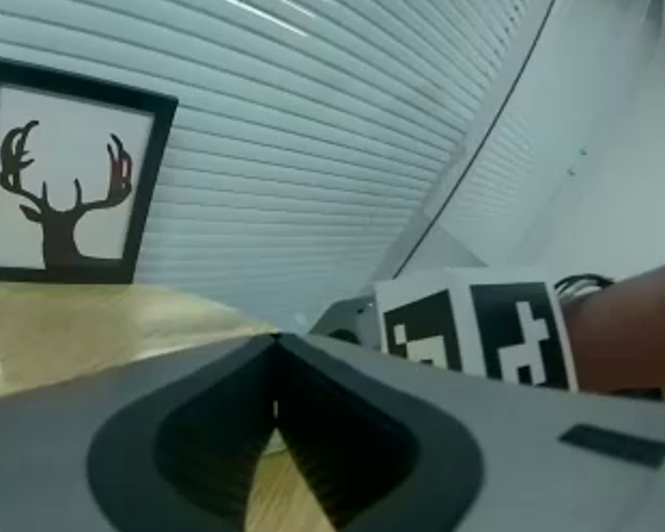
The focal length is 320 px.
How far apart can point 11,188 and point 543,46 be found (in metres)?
0.870

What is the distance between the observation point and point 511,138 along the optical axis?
0.687 meters

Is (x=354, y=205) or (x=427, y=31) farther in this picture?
(x=354, y=205)

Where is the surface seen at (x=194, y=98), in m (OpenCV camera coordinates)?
(-0.128, -0.155, 0.256)

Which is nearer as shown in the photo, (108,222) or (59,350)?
(59,350)

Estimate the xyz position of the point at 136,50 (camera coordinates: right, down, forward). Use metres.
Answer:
(-0.160, -0.172, 0.195)

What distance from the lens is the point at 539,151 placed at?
0.882 meters

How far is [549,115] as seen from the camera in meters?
0.764

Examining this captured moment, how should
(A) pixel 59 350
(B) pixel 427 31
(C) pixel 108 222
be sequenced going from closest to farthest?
(A) pixel 59 350
(C) pixel 108 222
(B) pixel 427 31

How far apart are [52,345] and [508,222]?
4.216 feet

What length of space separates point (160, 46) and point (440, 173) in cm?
56.5

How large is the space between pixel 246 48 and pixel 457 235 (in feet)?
2.445

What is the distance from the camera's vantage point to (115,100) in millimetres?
185

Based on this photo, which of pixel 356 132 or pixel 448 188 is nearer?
pixel 356 132

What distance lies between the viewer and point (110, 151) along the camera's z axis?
8.28 inches

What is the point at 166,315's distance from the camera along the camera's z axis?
309mm

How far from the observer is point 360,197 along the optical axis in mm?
527

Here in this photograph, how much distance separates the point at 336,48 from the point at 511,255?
1514 mm

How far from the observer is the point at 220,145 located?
1.018 feet

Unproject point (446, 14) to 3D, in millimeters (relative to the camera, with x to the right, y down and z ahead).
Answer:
(173, -333, 356)

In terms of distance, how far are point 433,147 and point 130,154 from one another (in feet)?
1.646

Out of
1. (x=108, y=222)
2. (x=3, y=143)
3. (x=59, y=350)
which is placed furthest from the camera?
(x=108, y=222)

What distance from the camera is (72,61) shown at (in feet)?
0.556
